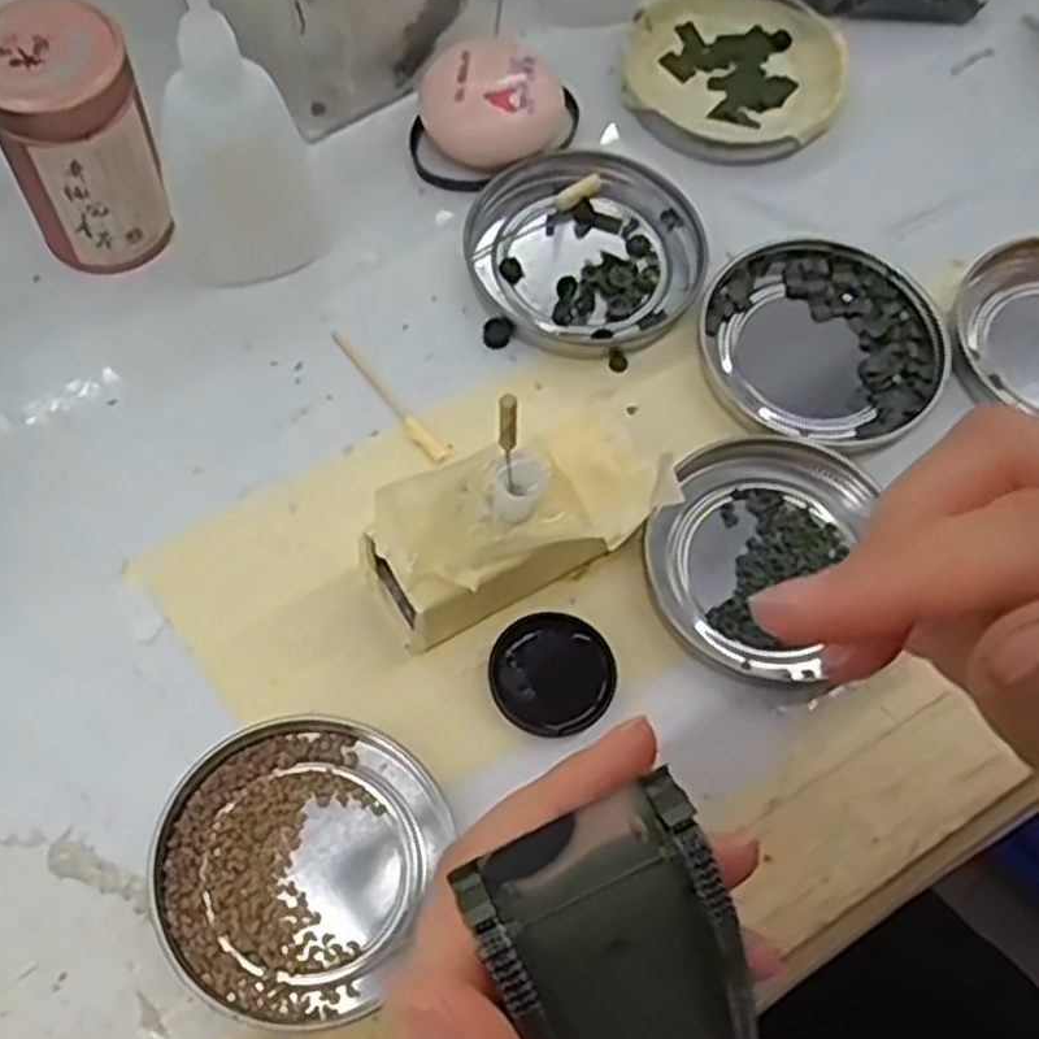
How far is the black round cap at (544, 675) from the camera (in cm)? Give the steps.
Edge pixels: (487, 675), (617, 675)
Actual size ≈ 3.7 cm
Size in the image = 617 - 487 = 130 px
Focal length ≈ 960 px
Depth = focal length * actual size / size in the image = 960 * 3.7 / 130 = 27.3 cm
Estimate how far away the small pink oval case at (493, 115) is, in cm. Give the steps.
Edge pixels: (415, 118), (577, 118)
Actual size ≈ 5.6 cm
Size in the image = 577 - 415 = 162 px
Depth = focal length * actual size / size in the image = 960 * 5.6 / 162 = 33.2 cm
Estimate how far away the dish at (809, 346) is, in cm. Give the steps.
Edge pixels: (698, 343), (950, 344)
Actual size ≈ 8.3 cm
Size in the image = sqrt((950 - 698)^2 + (344 - 343)^2) = 252 px
Depth = focal length * actual size / size in the image = 960 * 8.3 / 252 = 31.6 cm
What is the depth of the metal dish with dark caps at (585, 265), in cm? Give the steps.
Edge pixels: (463, 252), (708, 252)
Actual size ≈ 8.3 cm
Size in the image = 708 - 463 = 245 px
Depth = focal length * actual size / size in the image = 960 * 8.3 / 245 = 32.5 cm
